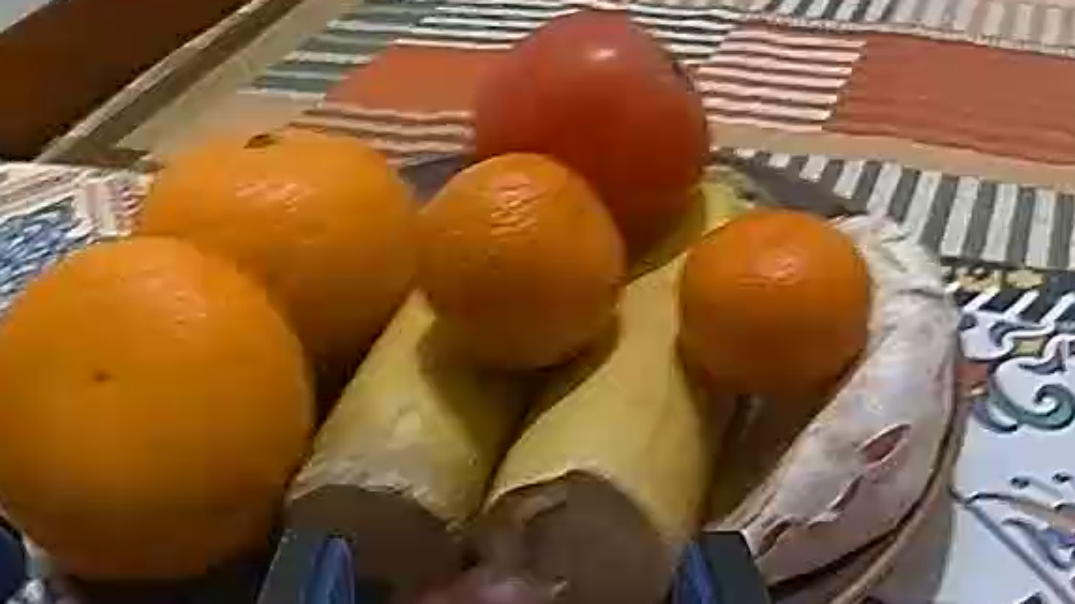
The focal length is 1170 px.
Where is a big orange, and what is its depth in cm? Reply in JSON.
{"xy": [145, 402], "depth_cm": 18.5}
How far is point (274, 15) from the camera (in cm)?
108.2
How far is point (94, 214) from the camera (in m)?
0.394
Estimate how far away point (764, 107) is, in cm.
78.5
